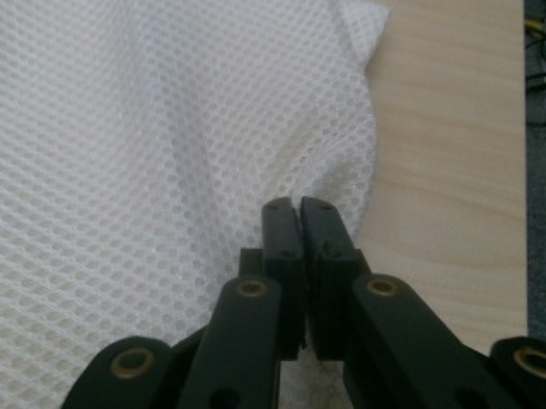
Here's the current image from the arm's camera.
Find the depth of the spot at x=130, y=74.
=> 141 mm
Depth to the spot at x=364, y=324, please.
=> 63 mm
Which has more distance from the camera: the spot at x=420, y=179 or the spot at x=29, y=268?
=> the spot at x=420, y=179
